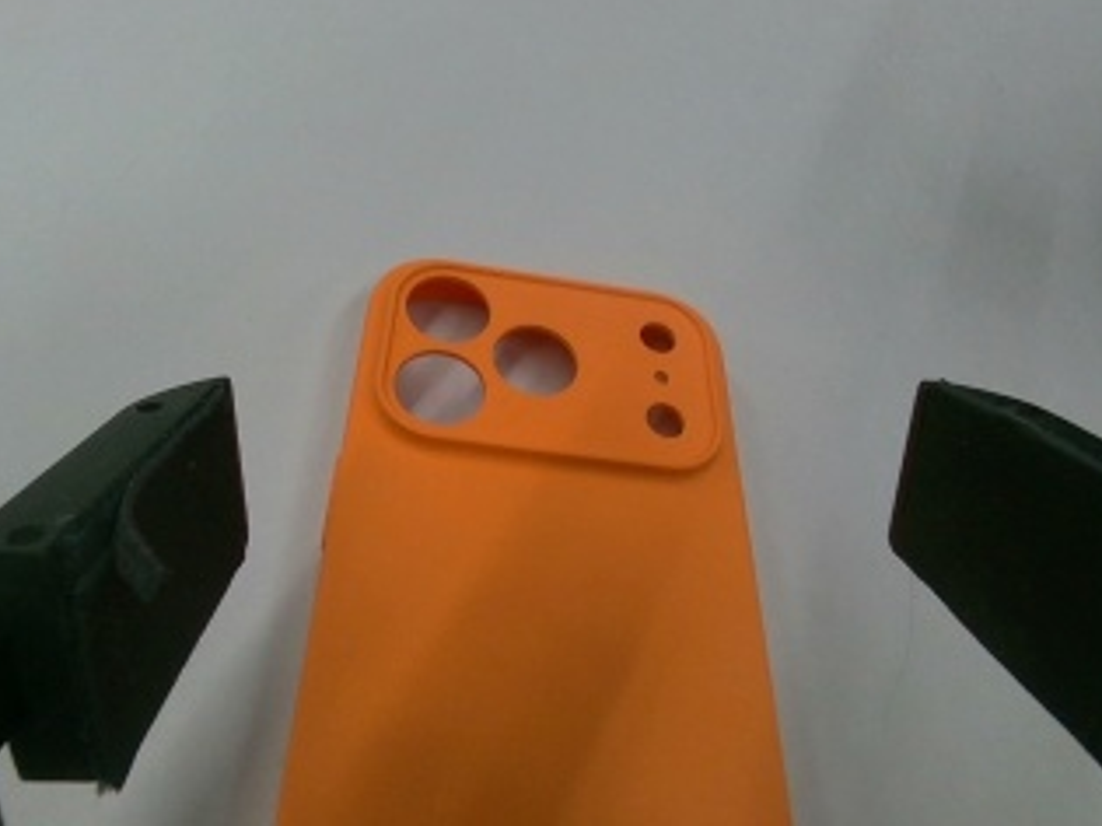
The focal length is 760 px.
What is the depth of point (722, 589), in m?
0.129
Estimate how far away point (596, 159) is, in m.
0.207
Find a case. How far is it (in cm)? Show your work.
Position in the image: (533, 617)
Endpoints: (323, 542), (750, 542)
Size in the image = 750 - 323 = 427 px
Actual size ~ 7.4 cm
Depth = focal length * actual size / size in the image = 760 * 7.4 / 427 = 13.2 cm
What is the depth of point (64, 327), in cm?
15.1
